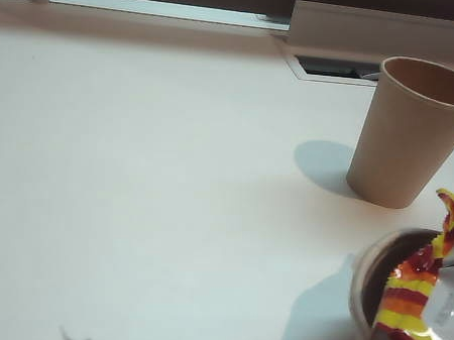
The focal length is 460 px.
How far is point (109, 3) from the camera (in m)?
0.62
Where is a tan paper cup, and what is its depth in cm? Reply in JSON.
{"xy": [425, 106], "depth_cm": 29.2}
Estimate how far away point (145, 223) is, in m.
0.30
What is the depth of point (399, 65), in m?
0.34
